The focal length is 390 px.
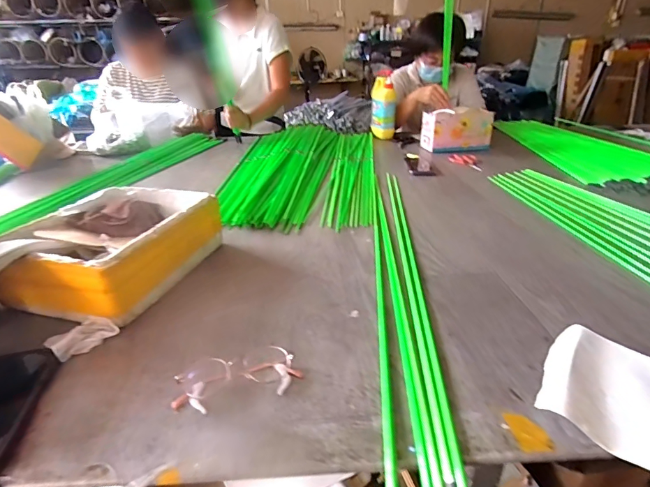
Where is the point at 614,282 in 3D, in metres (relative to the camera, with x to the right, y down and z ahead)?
(0.439, 0.060, 0.601)

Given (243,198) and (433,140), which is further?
(433,140)

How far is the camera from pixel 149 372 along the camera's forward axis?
0.457m

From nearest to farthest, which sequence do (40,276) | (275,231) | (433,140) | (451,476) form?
(451,476) < (40,276) < (275,231) < (433,140)

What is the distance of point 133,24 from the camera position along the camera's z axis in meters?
1.592

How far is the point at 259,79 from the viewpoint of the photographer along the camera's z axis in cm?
157.3

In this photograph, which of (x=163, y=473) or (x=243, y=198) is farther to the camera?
(x=243, y=198)

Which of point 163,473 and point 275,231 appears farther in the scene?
point 275,231

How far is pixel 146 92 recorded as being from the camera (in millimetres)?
1648

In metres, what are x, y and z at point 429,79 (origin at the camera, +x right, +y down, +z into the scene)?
(0.425, -0.670, 1.598)

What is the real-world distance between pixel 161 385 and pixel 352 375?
0.217 meters

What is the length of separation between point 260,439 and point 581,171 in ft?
3.724

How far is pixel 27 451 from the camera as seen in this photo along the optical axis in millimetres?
367

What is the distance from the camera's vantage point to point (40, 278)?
0.508 metres

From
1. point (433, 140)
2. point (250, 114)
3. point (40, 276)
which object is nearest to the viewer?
point (40, 276)

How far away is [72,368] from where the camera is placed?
455mm

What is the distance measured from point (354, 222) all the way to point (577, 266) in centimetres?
39.9

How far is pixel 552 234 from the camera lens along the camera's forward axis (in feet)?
2.560

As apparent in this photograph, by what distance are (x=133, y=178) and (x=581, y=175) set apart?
1295mm

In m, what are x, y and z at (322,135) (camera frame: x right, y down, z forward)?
(-0.011, -0.390, 1.412)

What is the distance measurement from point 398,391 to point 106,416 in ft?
1.003

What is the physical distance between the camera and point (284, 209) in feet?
2.778

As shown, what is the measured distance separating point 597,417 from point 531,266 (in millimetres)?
307
